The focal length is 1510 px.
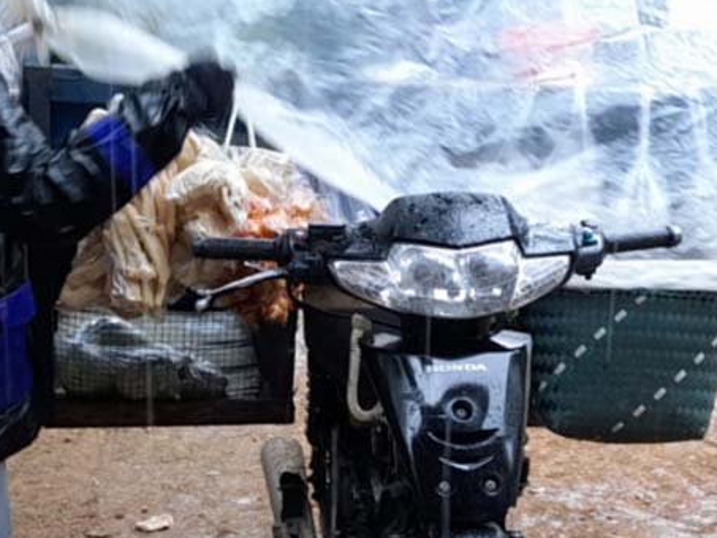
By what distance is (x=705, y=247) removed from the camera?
2.77 m

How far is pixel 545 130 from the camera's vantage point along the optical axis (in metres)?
2.77

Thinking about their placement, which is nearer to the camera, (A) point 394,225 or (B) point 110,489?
(A) point 394,225

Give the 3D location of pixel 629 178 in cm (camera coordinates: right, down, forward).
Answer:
(49, -16, 276)

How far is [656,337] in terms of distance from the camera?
2.80 meters

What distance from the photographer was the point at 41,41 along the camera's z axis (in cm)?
279

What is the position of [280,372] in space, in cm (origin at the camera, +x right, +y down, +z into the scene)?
(-14, 19, 276)

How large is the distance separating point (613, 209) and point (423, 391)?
702 millimetres

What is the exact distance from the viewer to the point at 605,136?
278 centimetres

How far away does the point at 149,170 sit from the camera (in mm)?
2321

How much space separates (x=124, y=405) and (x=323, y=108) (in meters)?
0.64

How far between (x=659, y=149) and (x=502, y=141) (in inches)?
11.6

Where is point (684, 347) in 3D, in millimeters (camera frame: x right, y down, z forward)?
(610, 147, 2815)

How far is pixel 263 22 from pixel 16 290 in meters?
0.64

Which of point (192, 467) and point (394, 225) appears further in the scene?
point (192, 467)

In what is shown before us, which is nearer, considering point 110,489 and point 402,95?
point 402,95

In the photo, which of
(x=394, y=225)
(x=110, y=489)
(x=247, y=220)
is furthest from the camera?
(x=110, y=489)

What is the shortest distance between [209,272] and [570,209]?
0.66m

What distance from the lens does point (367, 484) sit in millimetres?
2660

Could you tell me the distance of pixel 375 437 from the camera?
2566 millimetres

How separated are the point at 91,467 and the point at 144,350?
2.26 meters

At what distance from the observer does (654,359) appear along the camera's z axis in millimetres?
2807

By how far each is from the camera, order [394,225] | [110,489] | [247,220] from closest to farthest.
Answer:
[394,225] → [247,220] → [110,489]
